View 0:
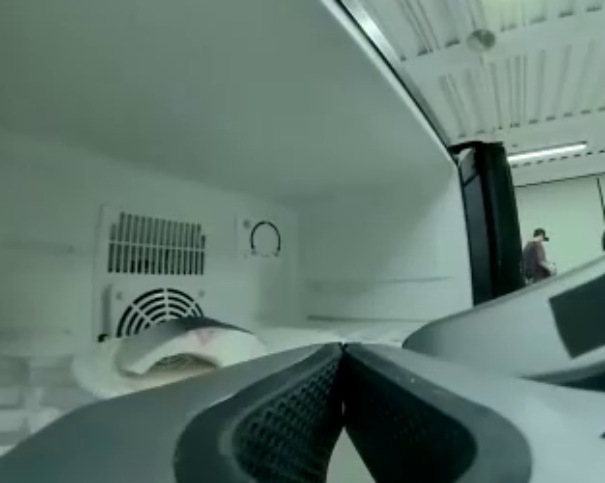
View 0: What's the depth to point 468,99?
3.05 metres.

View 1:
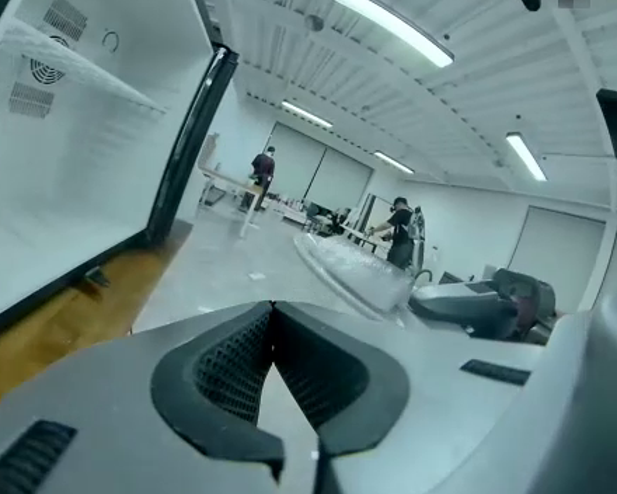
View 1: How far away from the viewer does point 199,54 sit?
0.34 metres.

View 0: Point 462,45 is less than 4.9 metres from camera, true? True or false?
True.

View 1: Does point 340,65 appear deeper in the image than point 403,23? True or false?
True.

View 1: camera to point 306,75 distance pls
3.33 metres.

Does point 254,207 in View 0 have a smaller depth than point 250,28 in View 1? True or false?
True.

